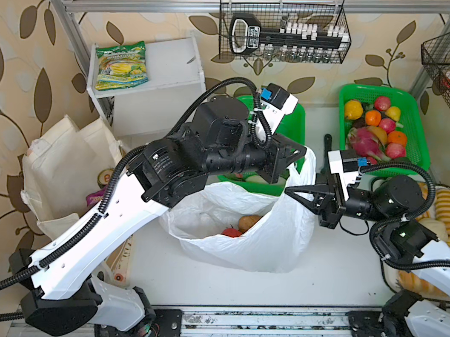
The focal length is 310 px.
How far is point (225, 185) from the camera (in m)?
0.693
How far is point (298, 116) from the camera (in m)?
1.075
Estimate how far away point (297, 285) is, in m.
0.814
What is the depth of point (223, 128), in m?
0.409
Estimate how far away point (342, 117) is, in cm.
106.2
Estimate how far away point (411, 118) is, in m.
1.082
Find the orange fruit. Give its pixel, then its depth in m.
(373, 117), 1.106 m
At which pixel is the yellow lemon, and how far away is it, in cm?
(353, 109), 109.6 cm
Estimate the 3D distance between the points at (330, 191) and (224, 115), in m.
0.282
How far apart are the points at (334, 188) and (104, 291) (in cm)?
43.7
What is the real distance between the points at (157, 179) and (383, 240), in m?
0.416
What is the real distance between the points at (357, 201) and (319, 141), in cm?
54.5
